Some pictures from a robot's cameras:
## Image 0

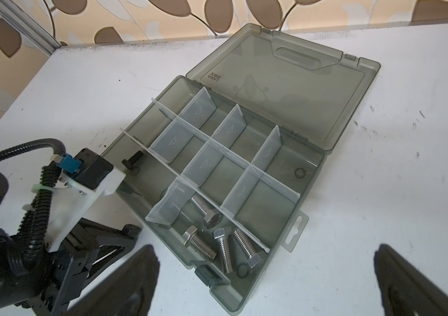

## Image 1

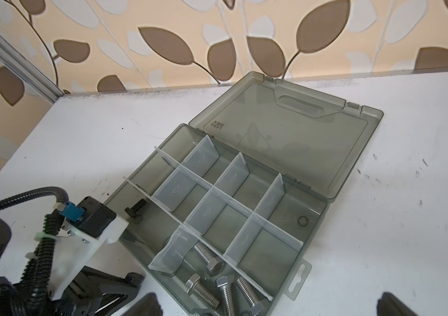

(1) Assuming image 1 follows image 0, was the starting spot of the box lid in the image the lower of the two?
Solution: no
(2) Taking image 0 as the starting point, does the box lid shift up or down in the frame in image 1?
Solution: down
